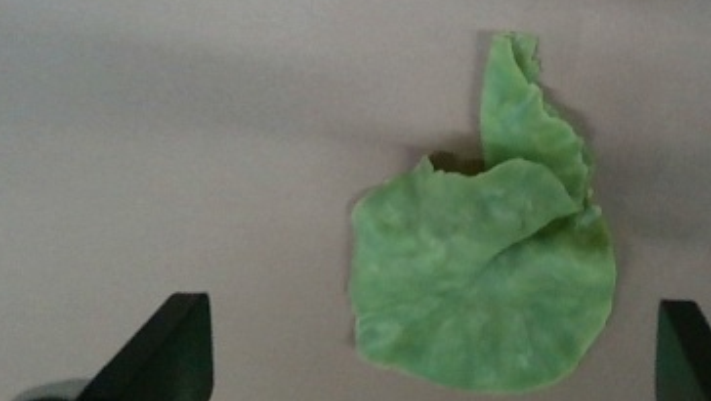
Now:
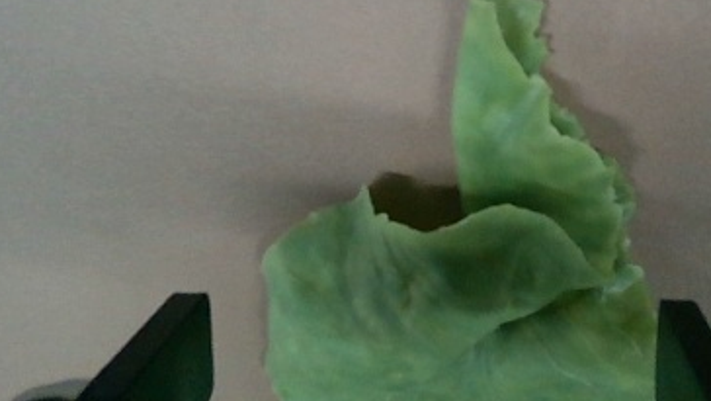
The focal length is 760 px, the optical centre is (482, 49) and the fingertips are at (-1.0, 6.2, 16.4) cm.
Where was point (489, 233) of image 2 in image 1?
[507, 178]
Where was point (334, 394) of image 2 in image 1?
[400, 303]
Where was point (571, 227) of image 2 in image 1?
[558, 175]
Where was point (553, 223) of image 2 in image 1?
[548, 170]
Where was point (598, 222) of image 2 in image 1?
[572, 175]
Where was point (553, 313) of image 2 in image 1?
[545, 236]
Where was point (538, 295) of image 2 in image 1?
[537, 220]
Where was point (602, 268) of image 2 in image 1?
[577, 204]
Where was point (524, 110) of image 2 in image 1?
[526, 104]
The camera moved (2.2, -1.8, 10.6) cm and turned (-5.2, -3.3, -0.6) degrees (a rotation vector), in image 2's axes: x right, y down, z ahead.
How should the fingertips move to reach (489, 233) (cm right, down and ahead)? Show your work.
Match in image 1: (507, 178)
Lens distortion: small
With the camera's turn undone = (507, 178) rotated by (5.2, 3.3, 0.6) degrees = (549, 109)
Disparity in y = 109 - 233 = -124 px
Pixels from centre = 109 - 49 = 60 px
Depth = (focal length × move down - pixels from centre × move ahead) / disparity = (760 × (-1.8) - 60 × 10.6) / (-124) = (-1368 - 636) / (-124) = -2004 / (-124) = 16.2 cm
Right of the camera = (x - centre x) × depth / focal length = (489 - 482) × 16.2 / 760 = 0.1 cm
Down from the camera = (y - centre y) × depth / focal length = (233 - 49) × 16.2 / 760 = 3.9 cm
Offset = (right, down, depth) - fingertips = (0.1, 3.9, 16.2) - (-1.0, 6.2, 16.4) = (1.1, -2.3, -0.2) cm
Between the fingers? no
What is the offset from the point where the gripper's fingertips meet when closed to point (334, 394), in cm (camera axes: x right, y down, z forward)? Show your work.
Match in image 1: (400, 303)
Lens distortion: small
With the camera's turn undone = (400, 303) rotated by (5.2, 3.3, 0.6) degrees = (443, 227)
Disparity in y = 227 - 394 = -167 px
Pixels from centre = 227 - 49 = 178 px
Depth = (focal length × move down - pixels from centre × move ahead) / disparity = (760 × (-1.8) - 178 × 10.6) / (-167) = (-1368 - 1886.8) / (-167) = -3254.8 / (-167) = 19.5 cm
Right of the camera = (x - centre x) × depth / focal length = (334 - 482) × 19.5 / 760 = -3.8 cm
Down from the camera = (y - centre y) × depth / focal length = (394 - 49) × 19.5 / 760 = 8.9 cm
Offset = (right, down, depth) - fingertips = (-3.8, 8.9, 19.5) - (-1.0, 6.2, 16.4) = (-2.8, 2.7, 3.1) cm
Between the fingers? no
